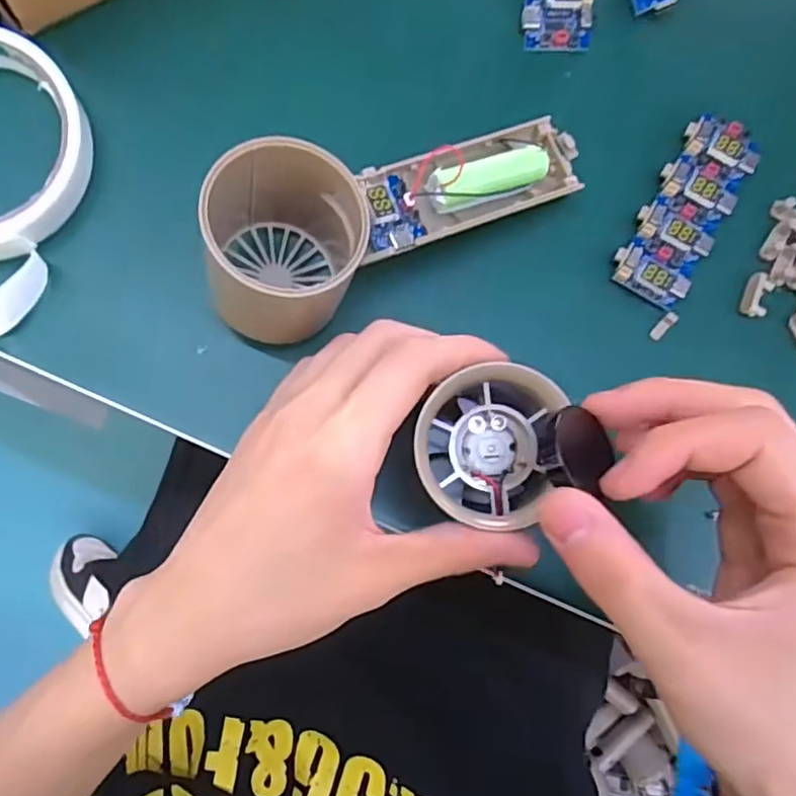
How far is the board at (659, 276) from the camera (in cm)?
26.3
